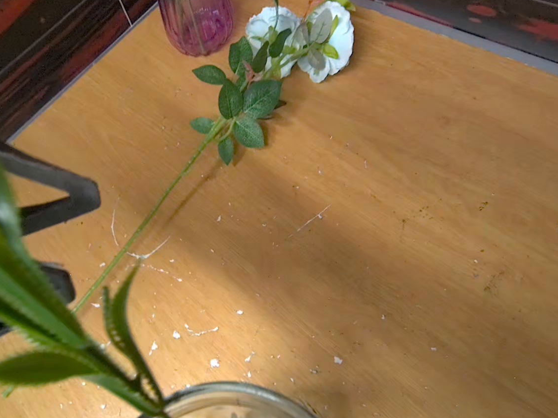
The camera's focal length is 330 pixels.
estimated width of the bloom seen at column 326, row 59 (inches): 2
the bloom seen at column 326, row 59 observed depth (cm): 42
